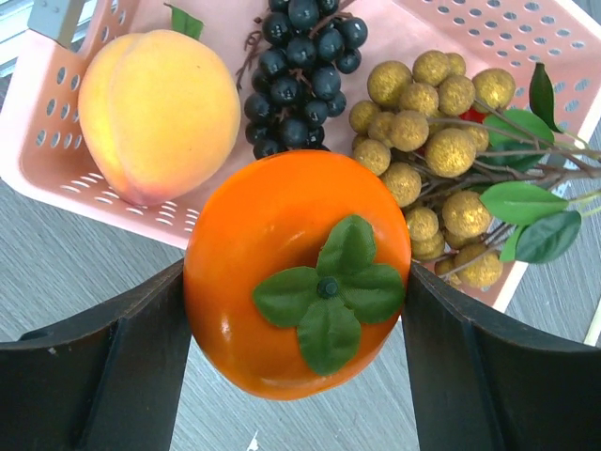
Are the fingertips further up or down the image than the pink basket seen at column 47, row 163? down
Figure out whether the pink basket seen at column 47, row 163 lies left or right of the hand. left
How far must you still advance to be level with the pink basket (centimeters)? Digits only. 5.0
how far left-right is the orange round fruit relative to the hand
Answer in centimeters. left 0.8
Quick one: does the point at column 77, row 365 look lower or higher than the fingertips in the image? lower
